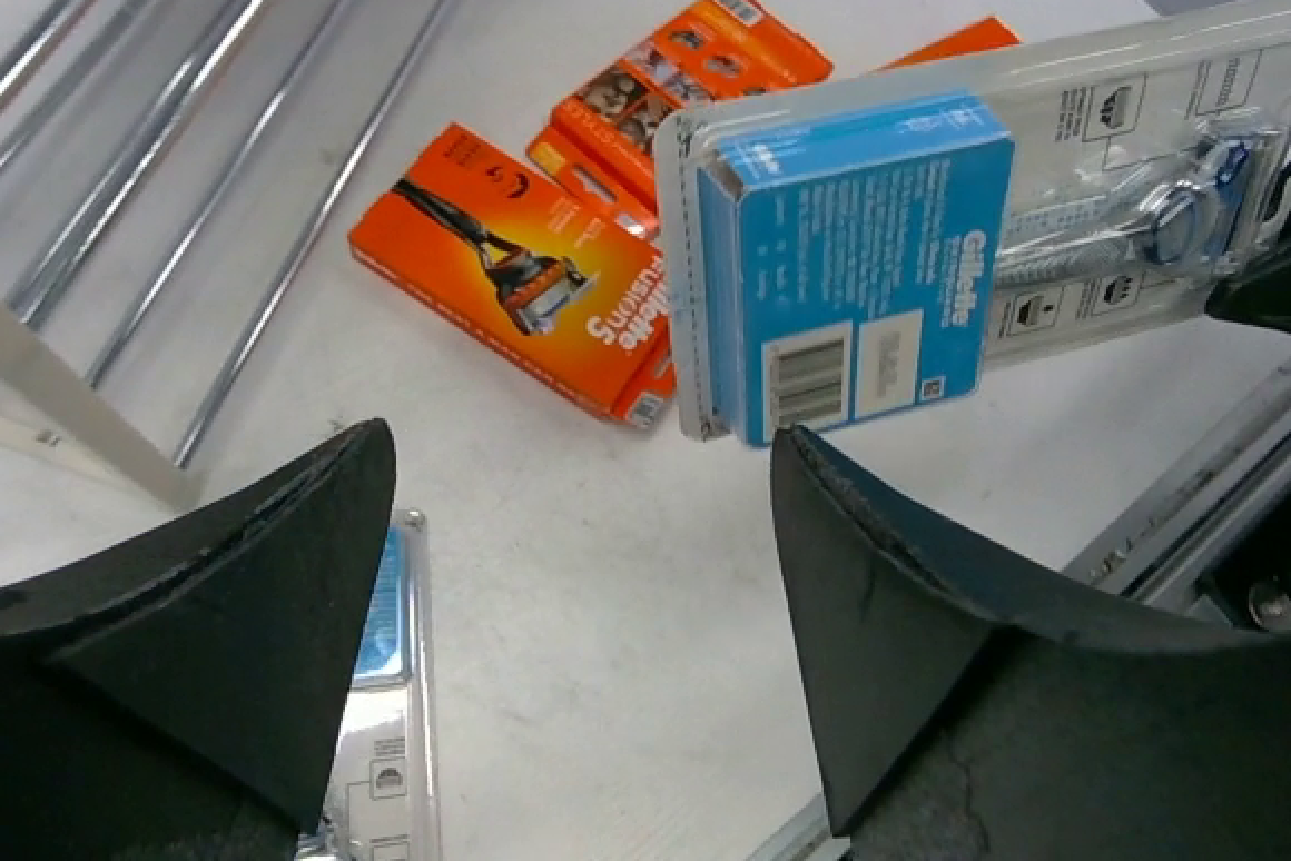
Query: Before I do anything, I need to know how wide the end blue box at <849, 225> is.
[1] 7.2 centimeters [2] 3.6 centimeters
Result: 1
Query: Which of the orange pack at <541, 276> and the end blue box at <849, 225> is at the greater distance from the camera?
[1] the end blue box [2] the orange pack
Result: 2
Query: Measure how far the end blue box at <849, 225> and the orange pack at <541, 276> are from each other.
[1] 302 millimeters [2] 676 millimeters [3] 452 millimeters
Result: 1
